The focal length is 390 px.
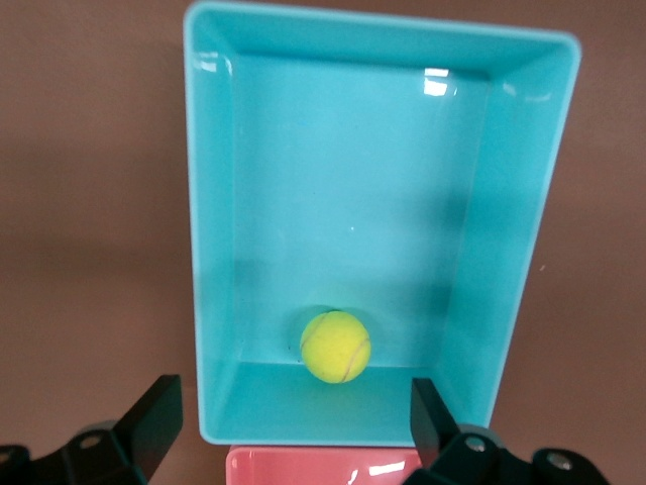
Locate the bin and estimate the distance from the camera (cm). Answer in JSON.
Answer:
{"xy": [207, 222], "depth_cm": 28.4}

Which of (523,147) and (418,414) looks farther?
(523,147)

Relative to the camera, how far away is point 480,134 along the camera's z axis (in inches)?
13.11

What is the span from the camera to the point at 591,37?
12.40 inches

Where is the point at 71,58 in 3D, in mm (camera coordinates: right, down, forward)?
(-198, -145, 301)

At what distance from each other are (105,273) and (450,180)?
325mm

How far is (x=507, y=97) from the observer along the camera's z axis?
0.30 metres

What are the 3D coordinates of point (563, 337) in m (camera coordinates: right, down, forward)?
(0.248, 0.098, 0.404)

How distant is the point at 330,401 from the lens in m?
0.36

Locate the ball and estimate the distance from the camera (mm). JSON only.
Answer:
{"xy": [335, 347], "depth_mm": 342}

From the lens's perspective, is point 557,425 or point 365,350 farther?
point 557,425

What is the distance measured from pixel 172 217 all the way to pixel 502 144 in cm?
28.2

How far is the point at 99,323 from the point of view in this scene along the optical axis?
374 millimetres

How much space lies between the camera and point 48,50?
0.979 feet

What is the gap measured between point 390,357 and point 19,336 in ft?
1.19

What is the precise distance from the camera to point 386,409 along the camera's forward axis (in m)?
0.35

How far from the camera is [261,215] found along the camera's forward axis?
34.7cm

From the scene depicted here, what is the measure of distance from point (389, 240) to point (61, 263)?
300 millimetres
